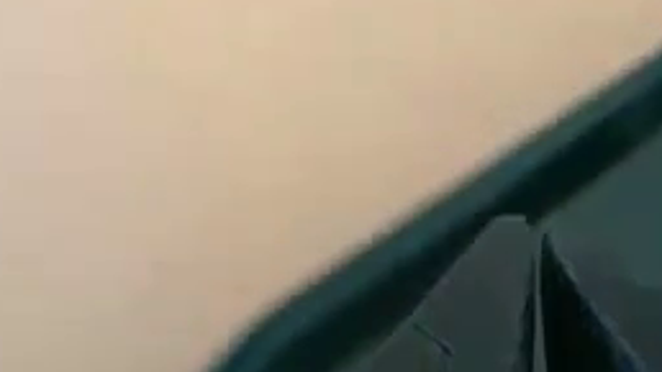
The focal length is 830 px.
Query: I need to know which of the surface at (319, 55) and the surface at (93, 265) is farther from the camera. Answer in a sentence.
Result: Comparing the surface at (319, 55) with the surface at (93, 265), the object at greater depth is the surface at (319, 55).
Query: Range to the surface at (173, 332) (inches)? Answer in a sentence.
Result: The photo places the surface at (173, 332) at a depth of 10.0in.
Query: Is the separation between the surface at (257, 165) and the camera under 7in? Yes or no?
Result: no
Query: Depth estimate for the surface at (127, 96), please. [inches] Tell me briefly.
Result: The surface at (127, 96) lies at roughly 11.3in from the camera.
